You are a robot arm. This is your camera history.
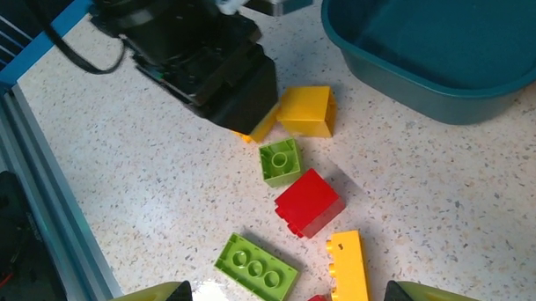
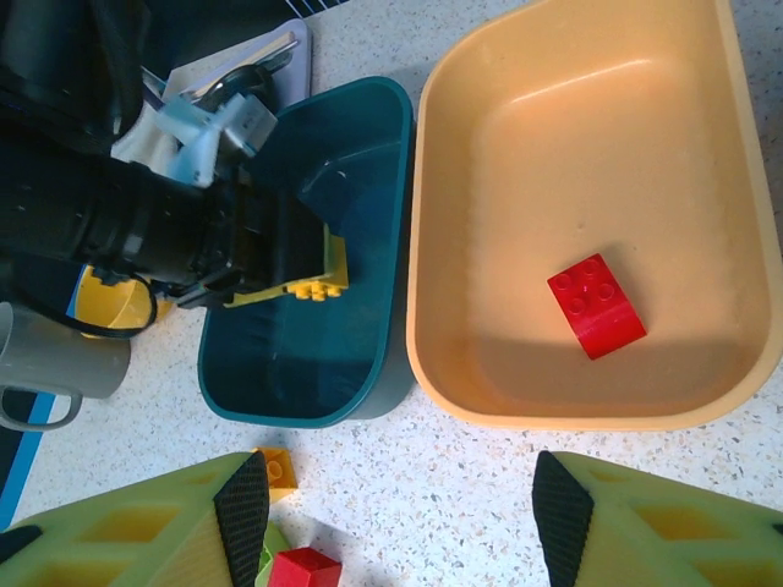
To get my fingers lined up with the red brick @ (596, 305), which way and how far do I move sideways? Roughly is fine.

right by 11 cm

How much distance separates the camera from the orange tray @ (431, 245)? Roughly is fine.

28 cm

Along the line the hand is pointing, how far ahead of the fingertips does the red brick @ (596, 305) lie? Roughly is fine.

16 cm

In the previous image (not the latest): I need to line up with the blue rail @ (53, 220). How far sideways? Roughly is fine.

left by 25 cm

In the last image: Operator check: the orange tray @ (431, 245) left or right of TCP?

right

